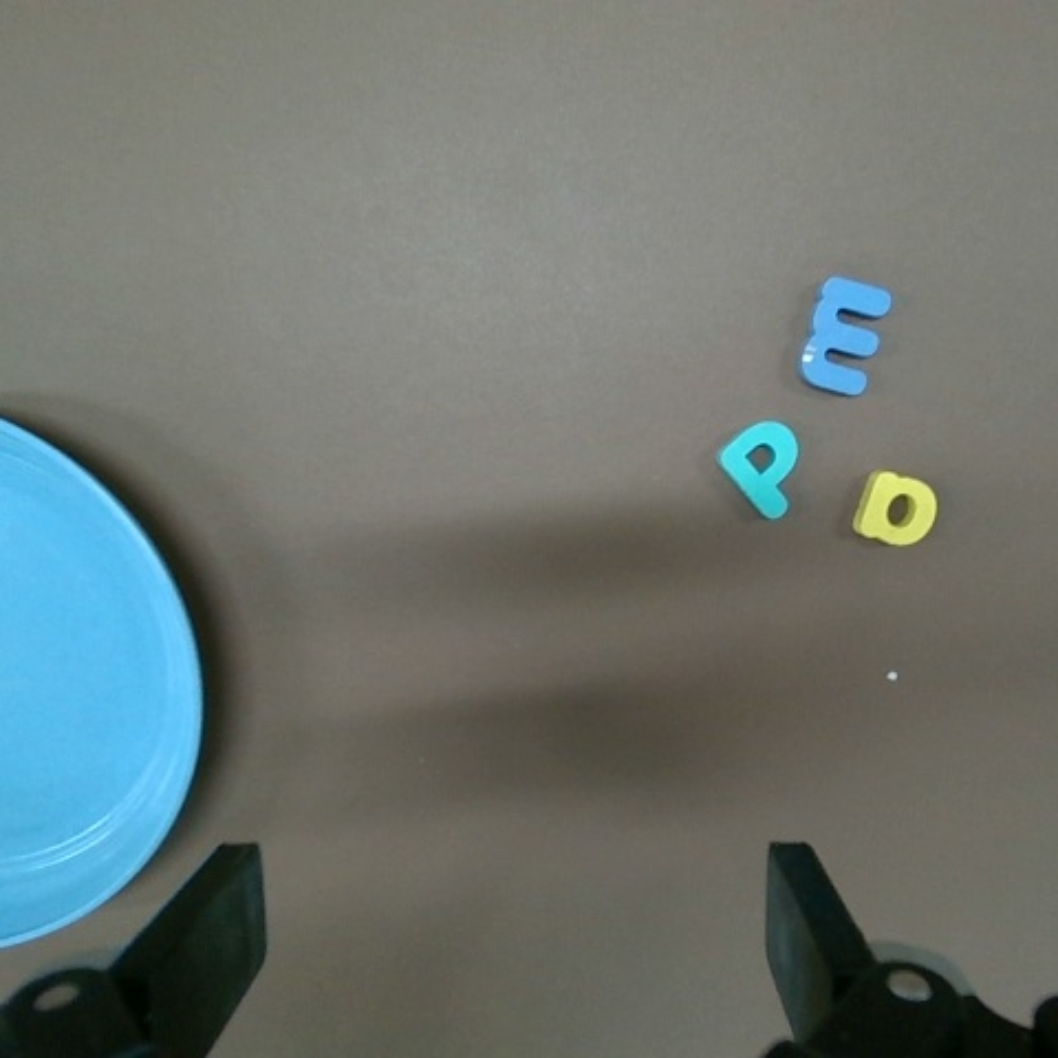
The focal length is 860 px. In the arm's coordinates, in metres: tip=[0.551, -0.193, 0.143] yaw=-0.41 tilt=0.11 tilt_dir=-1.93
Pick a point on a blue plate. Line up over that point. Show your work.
Blue plate: at (31, 684)
Going straight down, the gripper lands at: (540, 626)
Gap right in the picture: about -0.183 m
Gap up in the picture: about -0.014 m
Picture right, in the arm's axes = (cos(yaw), sin(yaw)) = (cos(-0.41), sin(-0.41)) = (0.917, -0.399)
Picture up, in the arm's axes = (-sin(yaw), cos(yaw)) = (0.399, 0.917)
Move = gap right * picture right + gap up * picture up = -0.183 * (0.917, -0.399) + (-0.014) * (0.399, 0.917) = (-0.173, 0.060) m
New position = tip + move = (0.551, -0.193) + (-0.173, 0.060) = (0.378, -0.133) m
Distance to move = sqrt((-0.173)^2 + 0.060^2) = 0.183 m
Lined up before the move (within 0.02 m)? 0.183 >= 0.02, so no
